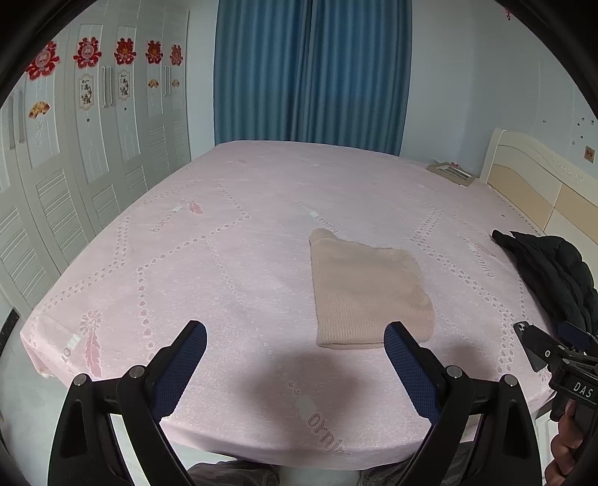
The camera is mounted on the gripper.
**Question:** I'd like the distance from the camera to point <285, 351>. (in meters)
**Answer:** 0.333 m.

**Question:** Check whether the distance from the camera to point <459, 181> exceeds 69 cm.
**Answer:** Yes.

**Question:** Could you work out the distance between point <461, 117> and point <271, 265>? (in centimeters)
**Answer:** 259.5 cm.

